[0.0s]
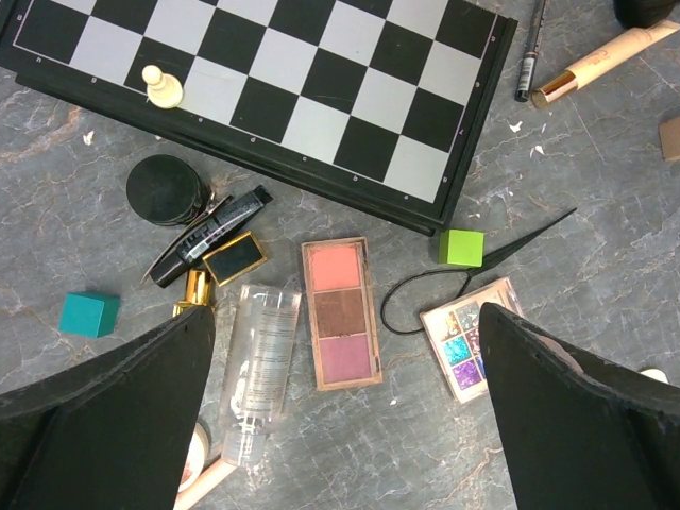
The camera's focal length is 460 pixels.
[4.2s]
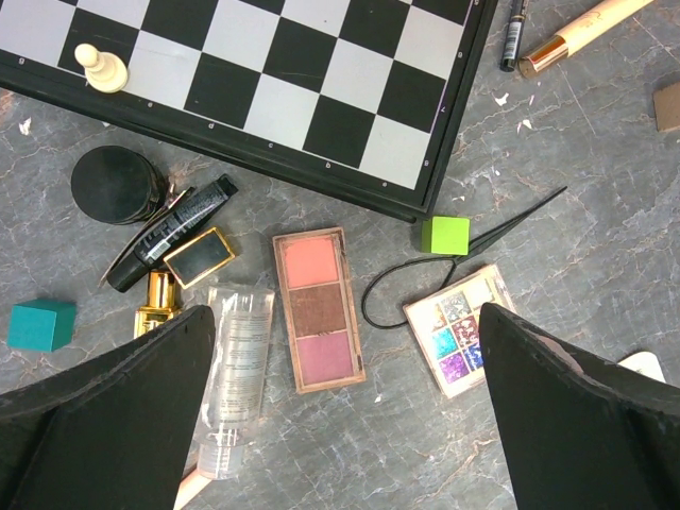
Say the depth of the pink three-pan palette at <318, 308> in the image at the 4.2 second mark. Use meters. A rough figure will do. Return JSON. {"value_m": 0.31}
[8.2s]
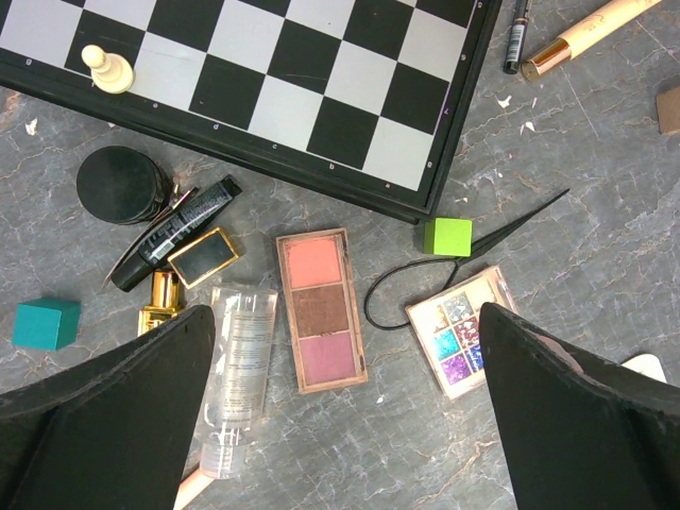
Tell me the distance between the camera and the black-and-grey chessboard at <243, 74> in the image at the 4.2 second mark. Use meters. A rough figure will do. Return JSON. {"value_m": 0.27}
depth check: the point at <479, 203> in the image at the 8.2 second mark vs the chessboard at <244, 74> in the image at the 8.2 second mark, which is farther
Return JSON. {"value": "point at <479, 203> in the image at the 8.2 second mark"}
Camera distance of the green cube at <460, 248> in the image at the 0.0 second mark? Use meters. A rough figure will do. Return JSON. {"value_m": 0.32}
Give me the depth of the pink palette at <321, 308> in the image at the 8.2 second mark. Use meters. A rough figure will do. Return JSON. {"value_m": 0.31}
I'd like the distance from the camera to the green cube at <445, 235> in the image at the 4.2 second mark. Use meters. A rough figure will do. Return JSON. {"value_m": 0.30}
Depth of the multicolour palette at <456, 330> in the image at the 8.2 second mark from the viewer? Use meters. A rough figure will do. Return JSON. {"value_m": 0.32}
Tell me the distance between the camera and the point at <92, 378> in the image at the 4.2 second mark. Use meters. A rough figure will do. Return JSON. {"value_m": 0.09}
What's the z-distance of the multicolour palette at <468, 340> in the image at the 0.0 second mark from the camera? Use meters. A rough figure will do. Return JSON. {"value_m": 0.33}
